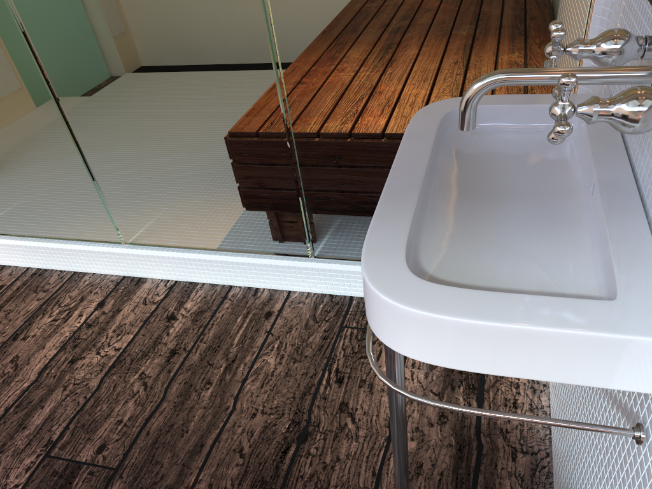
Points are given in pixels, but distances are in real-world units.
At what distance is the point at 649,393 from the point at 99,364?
1.53 metres

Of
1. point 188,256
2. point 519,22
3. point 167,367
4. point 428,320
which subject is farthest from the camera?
point 188,256

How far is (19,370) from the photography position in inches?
67.9

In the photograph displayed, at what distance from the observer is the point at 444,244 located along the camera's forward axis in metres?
0.79

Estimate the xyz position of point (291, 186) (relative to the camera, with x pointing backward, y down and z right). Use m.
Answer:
(-1.61, -0.23, -0.10)

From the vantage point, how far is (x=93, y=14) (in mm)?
1411

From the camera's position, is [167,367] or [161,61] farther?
[167,367]

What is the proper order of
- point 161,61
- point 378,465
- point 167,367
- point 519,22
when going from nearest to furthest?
1. point 519,22
2. point 378,465
3. point 161,61
4. point 167,367

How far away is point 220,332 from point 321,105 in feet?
2.52

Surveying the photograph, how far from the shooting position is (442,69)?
128 centimetres

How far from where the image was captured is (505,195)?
0.89m

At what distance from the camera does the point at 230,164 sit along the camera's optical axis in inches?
63.6

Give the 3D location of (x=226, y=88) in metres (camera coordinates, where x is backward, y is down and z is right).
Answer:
(-1.46, -0.46, -0.26)

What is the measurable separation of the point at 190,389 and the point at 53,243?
2.86 feet

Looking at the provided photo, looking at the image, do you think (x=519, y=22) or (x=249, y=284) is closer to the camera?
(x=519, y=22)

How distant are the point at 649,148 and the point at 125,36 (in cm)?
124

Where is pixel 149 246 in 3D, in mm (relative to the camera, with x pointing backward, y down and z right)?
(-1962, -73, -612)

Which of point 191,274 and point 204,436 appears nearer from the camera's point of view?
point 204,436

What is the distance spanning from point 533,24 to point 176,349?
50.8 inches

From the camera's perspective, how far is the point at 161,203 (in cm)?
179

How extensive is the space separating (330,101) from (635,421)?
3.30ft

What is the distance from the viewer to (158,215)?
6.00 ft

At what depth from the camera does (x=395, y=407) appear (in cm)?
93
